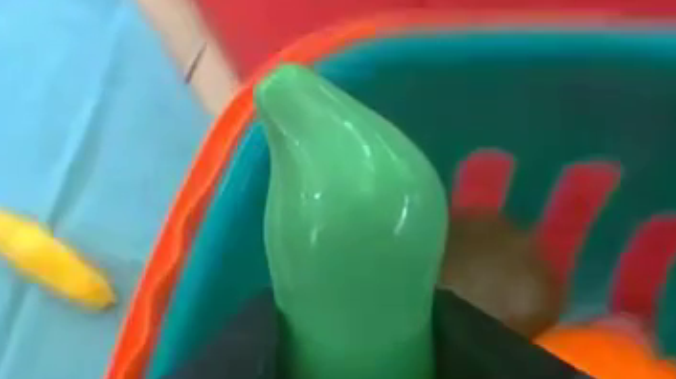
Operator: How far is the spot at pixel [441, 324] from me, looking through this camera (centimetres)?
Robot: about 9.4 centimetres
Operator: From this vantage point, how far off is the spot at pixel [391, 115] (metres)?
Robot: about 0.153 metres
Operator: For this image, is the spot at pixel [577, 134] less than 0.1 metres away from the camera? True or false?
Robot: false
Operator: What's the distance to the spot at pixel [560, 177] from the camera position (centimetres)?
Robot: about 16.6 centimetres
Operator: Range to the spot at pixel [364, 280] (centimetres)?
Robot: about 8.4 centimetres
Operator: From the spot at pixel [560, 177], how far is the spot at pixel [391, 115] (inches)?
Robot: about 1.9 inches
